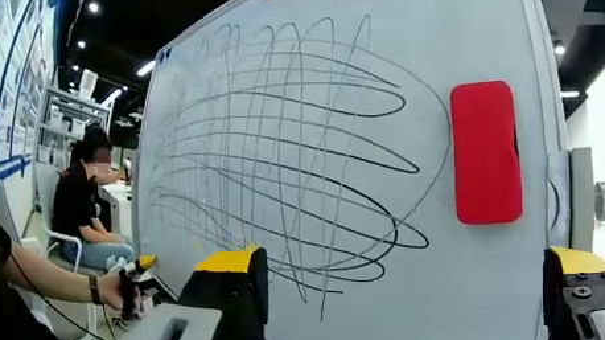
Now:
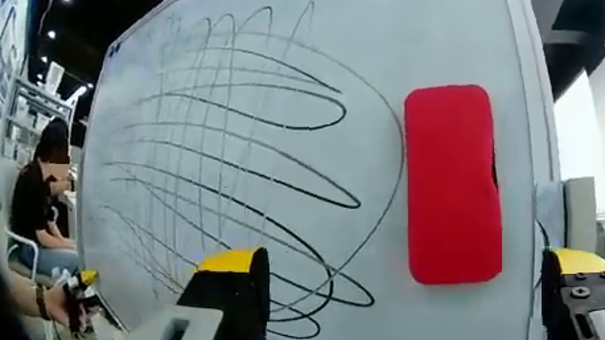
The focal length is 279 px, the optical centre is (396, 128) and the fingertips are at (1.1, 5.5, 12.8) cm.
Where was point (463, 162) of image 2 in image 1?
[492, 138]
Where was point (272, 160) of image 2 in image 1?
[347, 141]
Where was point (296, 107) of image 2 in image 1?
[364, 100]
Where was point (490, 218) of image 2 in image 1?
[512, 176]
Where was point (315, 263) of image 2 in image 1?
[383, 217]
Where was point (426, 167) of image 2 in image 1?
[466, 142]
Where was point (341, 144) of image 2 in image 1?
[402, 127]
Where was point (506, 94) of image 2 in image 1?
[524, 85]
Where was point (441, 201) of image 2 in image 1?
[478, 166]
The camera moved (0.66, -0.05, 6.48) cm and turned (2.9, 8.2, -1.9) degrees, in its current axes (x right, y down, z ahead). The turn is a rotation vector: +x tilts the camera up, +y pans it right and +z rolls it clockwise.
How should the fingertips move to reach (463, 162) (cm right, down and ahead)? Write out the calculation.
Match in image 1: (492, 138)
Lens distortion: too large to triangulate
Depth by eye ≈ 15.0 cm
Right of the camera = (x - centre x) · depth / focal length = (463 - 396) · 15.0 / 279 = 3.6 cm
Down from the camera = (y - centre y) · depth / focal length = (162 - 128) · 15.0 / 279 = 1.8 cm
Offset = (right, down, depth) - fingertips = (3.6, 1.8, 15.0) - (1.1, 5.5, 12.8) = (2.5, -3.7, 2.2) cm
Between the fingers? no
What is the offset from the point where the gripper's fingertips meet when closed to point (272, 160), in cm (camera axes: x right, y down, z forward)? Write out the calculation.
Match in image 1: (347, 141)
Lens distortion: too large to triangulate
Depth by eye ≈ 19.6 cm
Right of the camera ≈ -9.4 cm
Down from the camera ≈ 2.5 cm
Offset = (right, down, depth) - fingertips = (-9.4, 2.5, 19.6) - (1.1, 5.5, 12.8) = (-10.5, -3.0, 6.8) cm
Between the fingers? no
